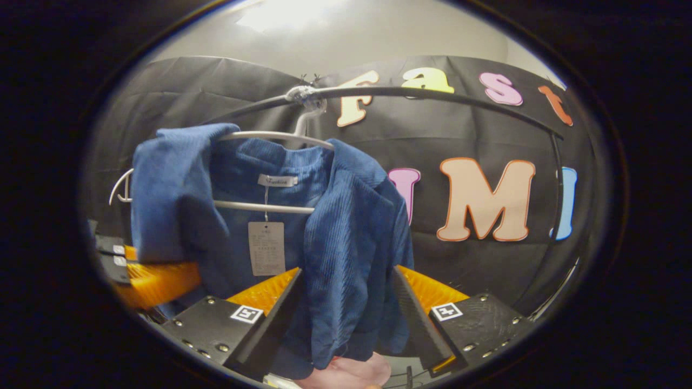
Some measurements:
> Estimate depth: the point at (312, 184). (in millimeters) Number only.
244
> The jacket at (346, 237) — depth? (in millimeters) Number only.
183
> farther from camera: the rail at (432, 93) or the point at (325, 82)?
point at (325, 82)
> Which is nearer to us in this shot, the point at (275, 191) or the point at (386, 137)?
point at (275, 191)
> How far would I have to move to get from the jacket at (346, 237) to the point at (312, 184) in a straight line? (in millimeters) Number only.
107
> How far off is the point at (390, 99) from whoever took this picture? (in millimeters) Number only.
638
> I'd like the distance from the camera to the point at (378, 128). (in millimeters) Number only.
662
